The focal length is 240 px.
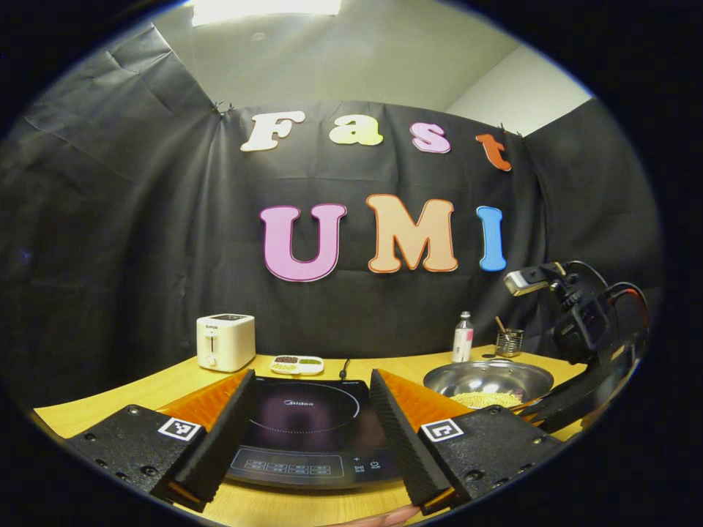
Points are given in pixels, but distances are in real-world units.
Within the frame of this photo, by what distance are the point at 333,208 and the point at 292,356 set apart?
60.1 centimetres

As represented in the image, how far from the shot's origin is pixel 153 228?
57.3cm

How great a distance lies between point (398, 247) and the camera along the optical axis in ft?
2.673

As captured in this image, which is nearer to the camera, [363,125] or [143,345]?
[143,345]

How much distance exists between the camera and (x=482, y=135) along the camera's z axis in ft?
2.992

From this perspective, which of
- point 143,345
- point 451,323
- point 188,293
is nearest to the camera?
point 143,345

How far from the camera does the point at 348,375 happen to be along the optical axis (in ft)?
1.899

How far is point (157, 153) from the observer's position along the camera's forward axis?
0.535 m

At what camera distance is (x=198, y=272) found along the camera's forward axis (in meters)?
0.728

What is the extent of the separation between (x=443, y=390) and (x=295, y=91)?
182.4cm

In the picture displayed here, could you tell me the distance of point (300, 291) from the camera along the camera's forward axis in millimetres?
798

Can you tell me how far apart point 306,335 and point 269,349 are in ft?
0.512

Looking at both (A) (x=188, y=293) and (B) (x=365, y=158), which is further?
(B) (x=365, y=158)

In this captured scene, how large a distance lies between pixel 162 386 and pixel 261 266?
571 mm

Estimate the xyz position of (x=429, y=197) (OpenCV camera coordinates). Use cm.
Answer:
(31.3, -28.8, 85.2)

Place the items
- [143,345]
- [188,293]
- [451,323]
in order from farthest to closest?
[451,323] → [188,293] → [143,345]

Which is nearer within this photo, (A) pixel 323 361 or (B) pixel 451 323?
(A) pixel 323 361

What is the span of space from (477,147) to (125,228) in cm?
148.6

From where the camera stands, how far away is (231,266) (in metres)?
0.782

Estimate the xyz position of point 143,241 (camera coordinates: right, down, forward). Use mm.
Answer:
(-661, -86, 530)

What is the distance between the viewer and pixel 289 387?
15.18 inches

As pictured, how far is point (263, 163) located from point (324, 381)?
91.7 centimetres

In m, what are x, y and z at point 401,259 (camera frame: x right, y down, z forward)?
(0.179, -0.016, 0.816)
